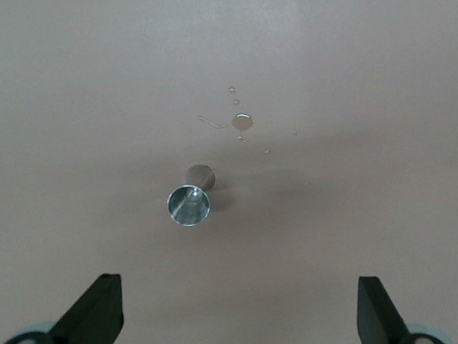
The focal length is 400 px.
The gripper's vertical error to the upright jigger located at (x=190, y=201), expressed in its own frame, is 4.6 cm down.
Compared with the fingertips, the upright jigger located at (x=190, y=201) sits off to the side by 8.0 cm to the left.
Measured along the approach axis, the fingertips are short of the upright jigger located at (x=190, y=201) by 30.0 cm.
